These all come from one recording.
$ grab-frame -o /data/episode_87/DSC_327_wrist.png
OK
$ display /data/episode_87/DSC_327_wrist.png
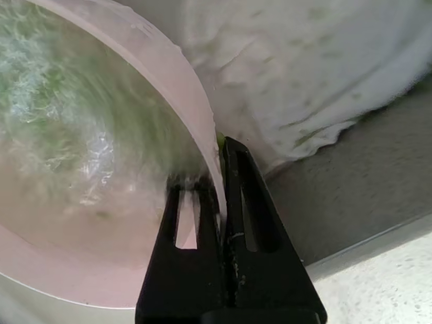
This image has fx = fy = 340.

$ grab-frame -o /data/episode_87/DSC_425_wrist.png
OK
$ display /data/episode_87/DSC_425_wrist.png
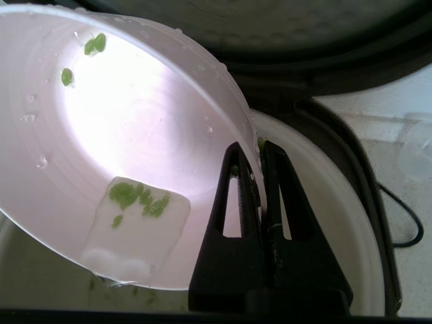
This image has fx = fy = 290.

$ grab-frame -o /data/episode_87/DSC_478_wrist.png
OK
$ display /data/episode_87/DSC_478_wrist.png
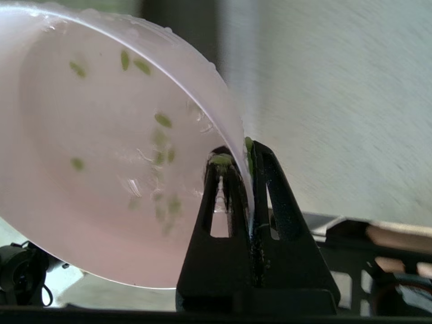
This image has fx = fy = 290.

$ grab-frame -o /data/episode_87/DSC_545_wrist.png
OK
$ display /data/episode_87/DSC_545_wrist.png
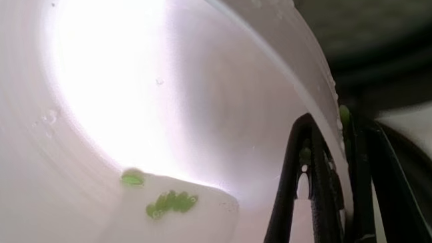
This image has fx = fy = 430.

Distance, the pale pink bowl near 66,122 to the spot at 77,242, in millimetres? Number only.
42
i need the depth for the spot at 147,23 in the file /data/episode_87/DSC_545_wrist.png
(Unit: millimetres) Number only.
143
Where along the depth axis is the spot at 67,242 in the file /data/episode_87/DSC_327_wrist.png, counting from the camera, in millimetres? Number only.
149
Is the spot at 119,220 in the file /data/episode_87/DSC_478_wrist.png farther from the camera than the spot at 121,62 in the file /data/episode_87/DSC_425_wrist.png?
Yes
